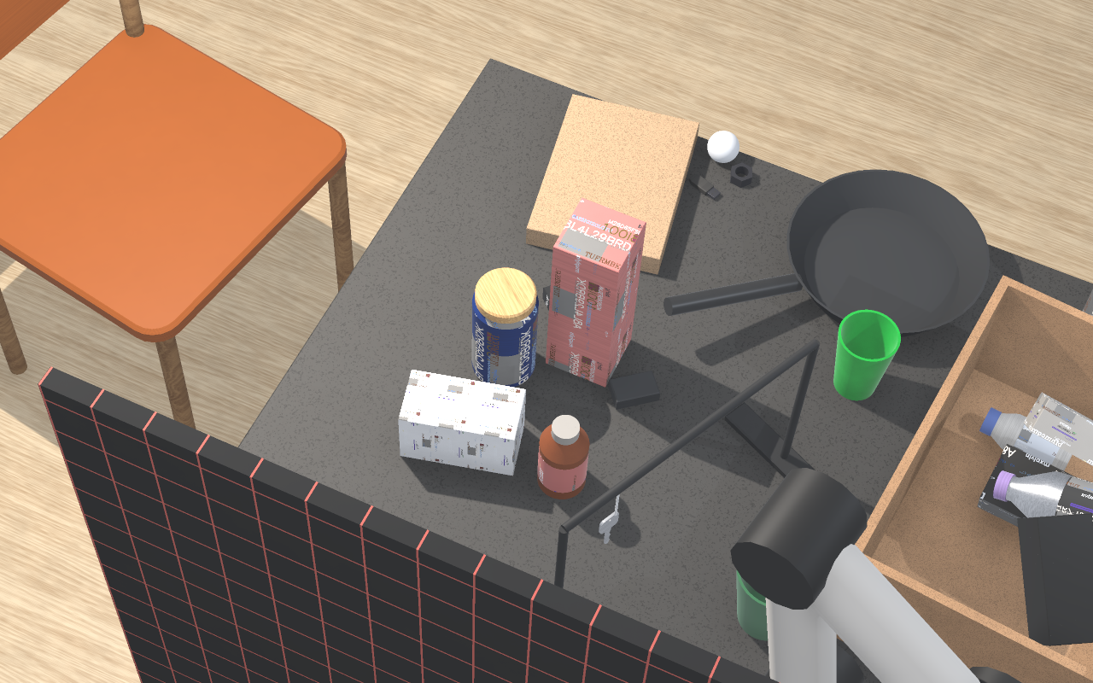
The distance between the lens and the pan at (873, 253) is 2.3 metres.
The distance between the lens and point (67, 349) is 3.1 metres.
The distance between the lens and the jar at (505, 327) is 2.1 metres.
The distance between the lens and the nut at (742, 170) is 2.4 metres.
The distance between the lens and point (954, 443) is 2.2 metres.
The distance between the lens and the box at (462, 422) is 2.1 metres.
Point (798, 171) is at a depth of 3.4 metres.
